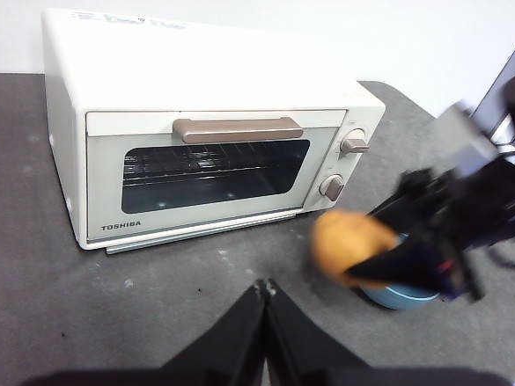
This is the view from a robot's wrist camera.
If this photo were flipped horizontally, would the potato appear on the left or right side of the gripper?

Left.

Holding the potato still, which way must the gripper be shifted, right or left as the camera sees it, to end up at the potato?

Right.

